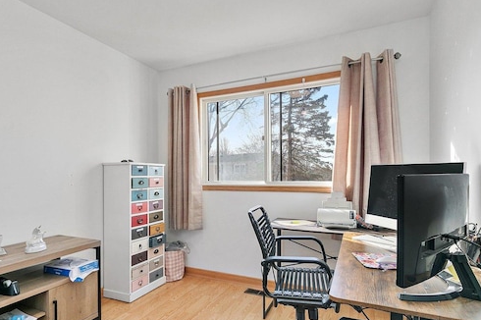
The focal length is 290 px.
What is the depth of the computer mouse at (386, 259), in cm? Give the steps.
Edges: (375, 260), (396, 261)
Actual size: about 10.0 cm
Size in pixels = sqrt((396 - 375)^2 + (261 - 260)^2) = 21 px
Distance = focal length * actual size / size in pixels = 290 * 10.0 / 21 = 138.1 cm
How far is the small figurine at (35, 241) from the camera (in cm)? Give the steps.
Edges: (36, 227), (36, 253)
Actual size: about 17.4 cm
Size in pixels = 253 - 227 = 26 px
Distance = focal length * actual size / size in pixels = 290 * 17.4 / 26 = 194.1 cm
